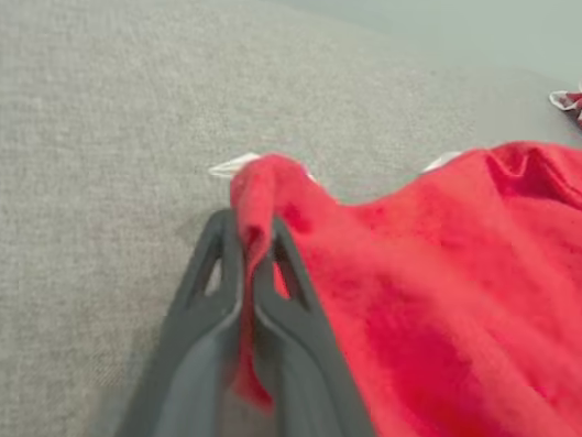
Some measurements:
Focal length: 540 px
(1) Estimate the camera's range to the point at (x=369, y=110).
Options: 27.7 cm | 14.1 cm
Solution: 27.7 cm
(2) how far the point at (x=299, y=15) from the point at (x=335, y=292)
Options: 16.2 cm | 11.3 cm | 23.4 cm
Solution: 23.4 cm
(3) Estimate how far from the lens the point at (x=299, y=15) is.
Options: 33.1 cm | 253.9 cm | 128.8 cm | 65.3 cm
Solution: 33.1 cm
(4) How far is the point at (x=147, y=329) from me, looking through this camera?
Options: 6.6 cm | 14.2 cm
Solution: 14.2 cm
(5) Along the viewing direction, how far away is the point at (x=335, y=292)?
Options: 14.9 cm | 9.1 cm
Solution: 14.9 cm
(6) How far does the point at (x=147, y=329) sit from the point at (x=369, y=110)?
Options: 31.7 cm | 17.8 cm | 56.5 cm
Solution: 17.8 cm
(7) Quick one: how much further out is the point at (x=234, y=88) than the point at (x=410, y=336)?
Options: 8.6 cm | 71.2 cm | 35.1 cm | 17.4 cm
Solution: 8.6 cm
